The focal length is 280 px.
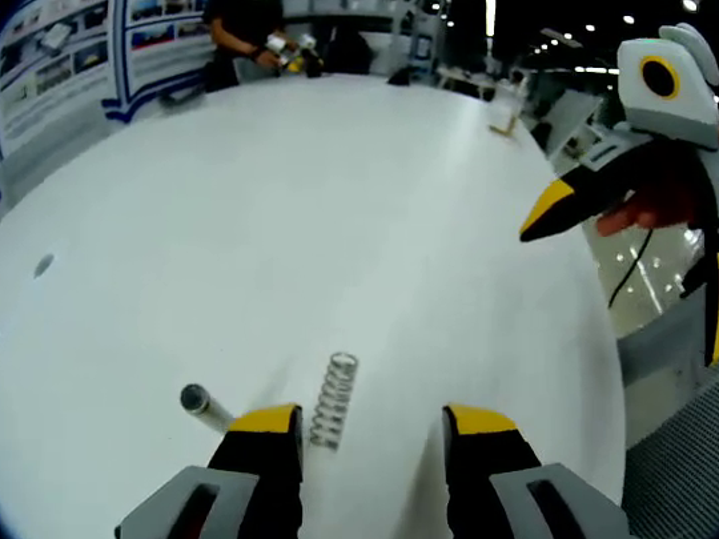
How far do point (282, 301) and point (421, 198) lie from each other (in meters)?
0.196

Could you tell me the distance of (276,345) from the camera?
0.162 m

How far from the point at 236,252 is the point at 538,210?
0.223 metres

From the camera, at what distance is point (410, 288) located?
205 millimetres

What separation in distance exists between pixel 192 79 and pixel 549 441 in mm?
2654

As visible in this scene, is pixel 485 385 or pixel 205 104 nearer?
pixel 485 385

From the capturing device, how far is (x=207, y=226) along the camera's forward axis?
238mm

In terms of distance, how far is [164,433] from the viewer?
0.110 metres

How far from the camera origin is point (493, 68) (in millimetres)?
4187

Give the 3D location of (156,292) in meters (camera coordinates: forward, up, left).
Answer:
(0.178, -0.017, 0.158)

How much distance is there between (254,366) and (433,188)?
279mm

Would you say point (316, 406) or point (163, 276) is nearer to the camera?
point (316, 406)

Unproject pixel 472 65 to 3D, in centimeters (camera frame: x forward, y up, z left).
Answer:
(419.4, 405.1, -217.9)

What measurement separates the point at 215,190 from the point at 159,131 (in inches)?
17.79

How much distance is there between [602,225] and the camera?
0.139 meters

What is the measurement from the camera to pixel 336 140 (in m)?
0.420

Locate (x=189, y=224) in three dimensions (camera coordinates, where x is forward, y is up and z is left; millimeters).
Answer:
(240, 45, 167)

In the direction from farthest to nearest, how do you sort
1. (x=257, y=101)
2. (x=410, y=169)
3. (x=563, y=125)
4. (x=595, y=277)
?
(x=563, y=125) → (x=257, y=101) → (x=410, y=169) → (x=595, y=277)

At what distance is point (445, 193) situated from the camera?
1.051 feet

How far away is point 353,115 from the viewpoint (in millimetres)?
558

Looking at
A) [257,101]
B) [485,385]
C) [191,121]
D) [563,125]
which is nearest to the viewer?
[485,385]

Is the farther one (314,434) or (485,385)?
(485,385)

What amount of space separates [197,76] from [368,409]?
259.6cm
